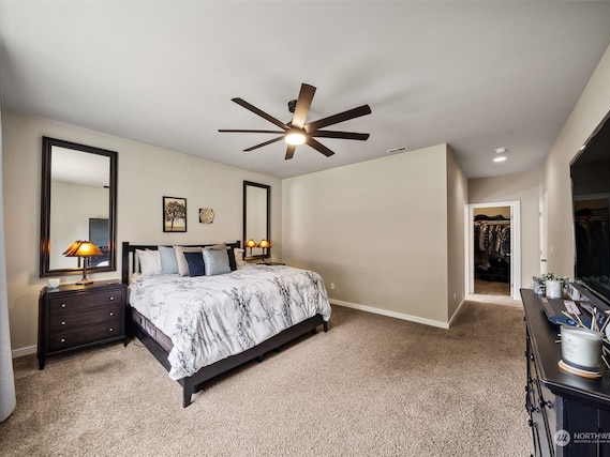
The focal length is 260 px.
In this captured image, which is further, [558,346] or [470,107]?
[470,107]

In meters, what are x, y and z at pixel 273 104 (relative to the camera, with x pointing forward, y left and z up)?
(2.62, 0.33, 1.28)

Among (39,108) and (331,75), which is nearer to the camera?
(331,75)

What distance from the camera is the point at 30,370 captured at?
2.37m

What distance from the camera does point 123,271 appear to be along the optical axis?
11.1 feet

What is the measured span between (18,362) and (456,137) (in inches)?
228

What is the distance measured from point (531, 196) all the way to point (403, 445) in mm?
5801

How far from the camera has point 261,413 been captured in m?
1.95

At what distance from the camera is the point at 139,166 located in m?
3.62

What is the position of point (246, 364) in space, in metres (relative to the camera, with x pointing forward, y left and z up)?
(2.68, 0.64, -1.44)

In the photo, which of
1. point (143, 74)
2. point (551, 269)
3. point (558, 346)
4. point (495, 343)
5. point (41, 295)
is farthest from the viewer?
point (551, 269)

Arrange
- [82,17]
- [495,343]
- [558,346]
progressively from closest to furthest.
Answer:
[558,346], [82,17], [495,343]

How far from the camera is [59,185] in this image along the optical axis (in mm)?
2930

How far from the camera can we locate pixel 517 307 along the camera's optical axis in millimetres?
4939

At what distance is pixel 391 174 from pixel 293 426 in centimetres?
379

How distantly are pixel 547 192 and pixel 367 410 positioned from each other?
457 centimetres

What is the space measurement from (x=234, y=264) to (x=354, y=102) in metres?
2.75

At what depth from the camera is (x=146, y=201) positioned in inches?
145

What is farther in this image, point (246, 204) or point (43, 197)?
point (246, 204)

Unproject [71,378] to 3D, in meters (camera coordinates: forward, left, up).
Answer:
(2.29, 2.21, -1.41)

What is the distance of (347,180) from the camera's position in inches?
194

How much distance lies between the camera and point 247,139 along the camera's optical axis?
358cm

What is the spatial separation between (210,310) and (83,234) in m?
2.22
